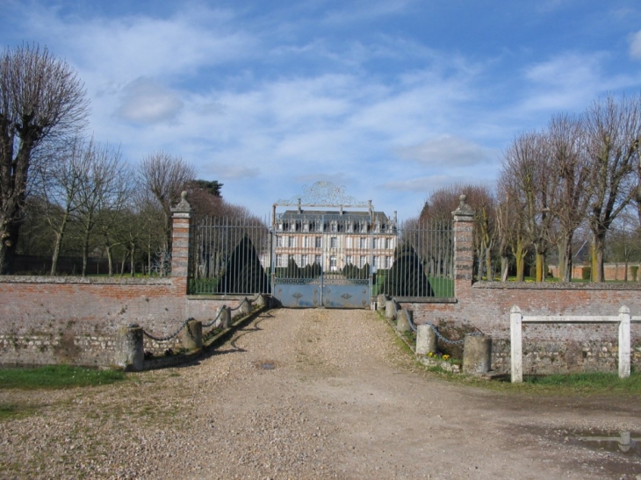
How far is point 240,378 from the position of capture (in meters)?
8.66

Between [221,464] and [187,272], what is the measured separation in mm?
10281

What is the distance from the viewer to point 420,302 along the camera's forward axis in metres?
14.5

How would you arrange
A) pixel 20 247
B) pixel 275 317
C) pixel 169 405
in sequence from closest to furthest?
pixel 169 405, pixel 275 317, pixel 20 247

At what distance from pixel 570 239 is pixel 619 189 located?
124 inches

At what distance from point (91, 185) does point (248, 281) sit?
1155 cm

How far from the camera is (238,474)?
4734 mm

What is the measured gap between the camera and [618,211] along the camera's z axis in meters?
18.7

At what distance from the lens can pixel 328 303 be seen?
16250 millimetres

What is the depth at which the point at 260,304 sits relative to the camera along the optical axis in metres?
15.6

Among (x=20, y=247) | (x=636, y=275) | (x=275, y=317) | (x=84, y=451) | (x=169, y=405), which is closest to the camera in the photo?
(x=84, y=451)

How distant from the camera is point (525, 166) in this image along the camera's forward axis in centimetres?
2288

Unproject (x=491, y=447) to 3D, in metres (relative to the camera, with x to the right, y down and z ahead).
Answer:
(1.64, 1.99, 5.46)

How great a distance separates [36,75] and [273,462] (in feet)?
54.3

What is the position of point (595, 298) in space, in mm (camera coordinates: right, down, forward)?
(6922, 1479, 14312)

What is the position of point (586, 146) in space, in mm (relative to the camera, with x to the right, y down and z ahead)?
(9020, -3161, 19328)

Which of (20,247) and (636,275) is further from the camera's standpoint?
(636,275)

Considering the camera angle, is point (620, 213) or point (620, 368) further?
point (620, 213)

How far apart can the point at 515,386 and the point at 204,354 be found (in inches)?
212

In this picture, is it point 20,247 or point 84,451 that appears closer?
point 84,451

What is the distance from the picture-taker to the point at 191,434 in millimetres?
5758

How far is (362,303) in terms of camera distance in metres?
16.3

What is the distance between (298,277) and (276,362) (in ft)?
21.9
